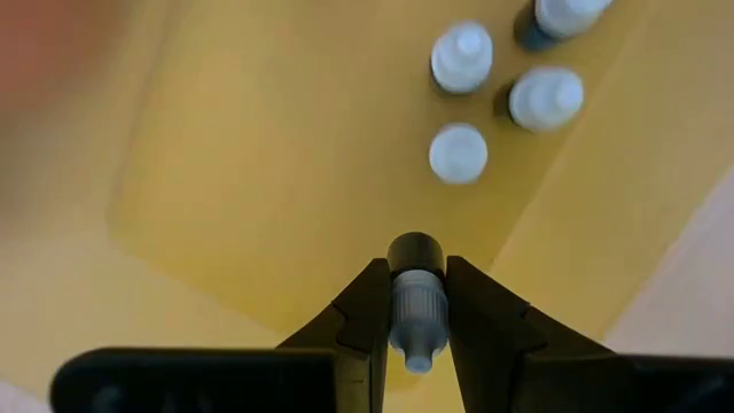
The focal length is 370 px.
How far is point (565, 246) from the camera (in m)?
0.15
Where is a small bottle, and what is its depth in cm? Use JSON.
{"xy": [462, 47], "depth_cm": 10.3}
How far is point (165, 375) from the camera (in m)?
0.04
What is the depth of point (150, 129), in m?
0.16
